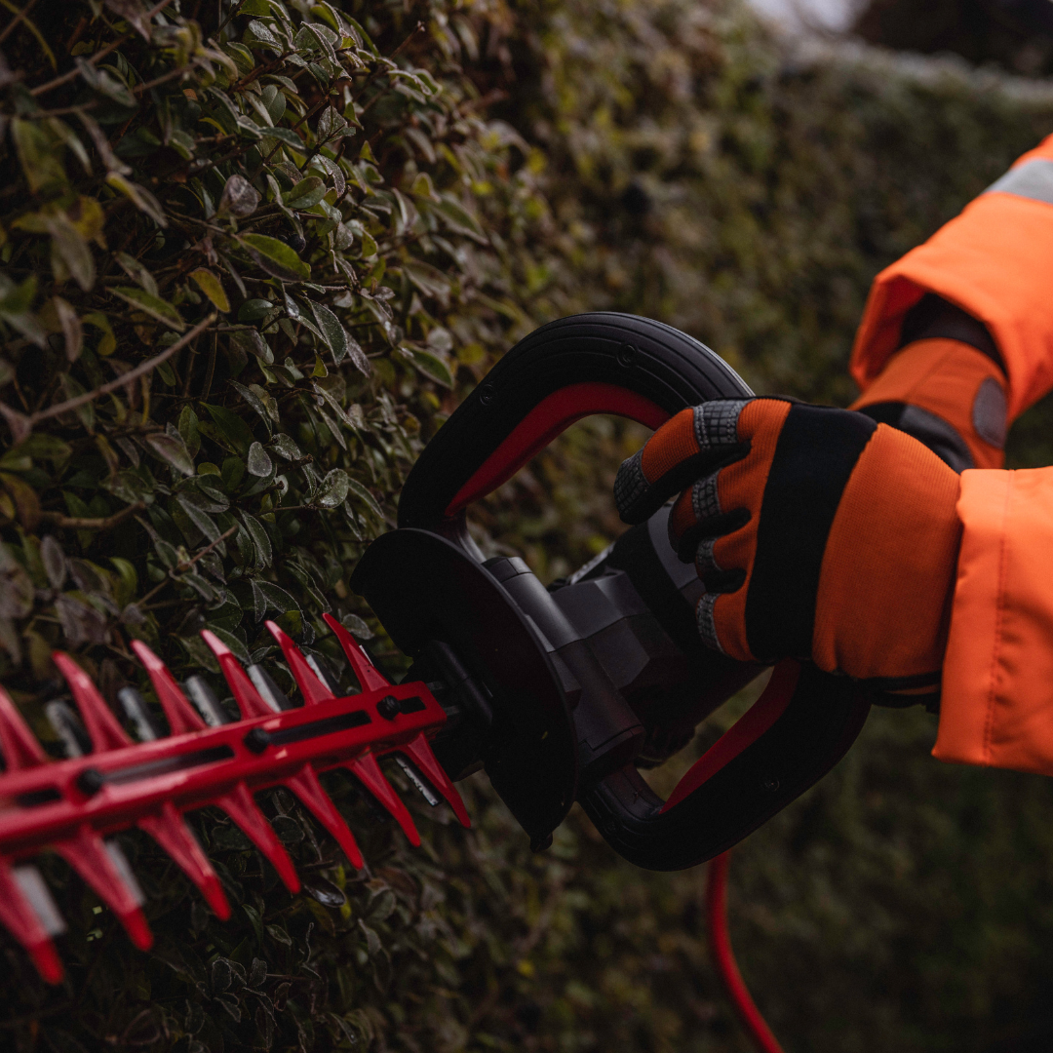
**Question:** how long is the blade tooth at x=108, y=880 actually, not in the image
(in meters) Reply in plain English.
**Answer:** The longest visible dimension of the blade tooth at x=108, y=880 is 0.041 m.

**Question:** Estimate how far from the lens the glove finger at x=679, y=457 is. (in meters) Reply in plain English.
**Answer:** The camera is separated from the glove finger at x=679, y=457 by 0.453 m.

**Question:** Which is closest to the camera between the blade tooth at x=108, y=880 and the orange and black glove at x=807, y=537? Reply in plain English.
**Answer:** Of the orange and black glove at x=807, y=537 and the blade tooth at x=108, y=880, the one nearer the lens is the blade tooth.

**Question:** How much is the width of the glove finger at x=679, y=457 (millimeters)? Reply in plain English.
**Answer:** The glove finger at x=679, y=457 is roughly 25 mm across.

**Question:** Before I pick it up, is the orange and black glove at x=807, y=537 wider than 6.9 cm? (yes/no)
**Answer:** Yes.

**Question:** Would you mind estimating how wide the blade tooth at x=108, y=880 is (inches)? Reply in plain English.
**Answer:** Measured across, the blade tooth at x=108, y=880 comes to 0.5 in.

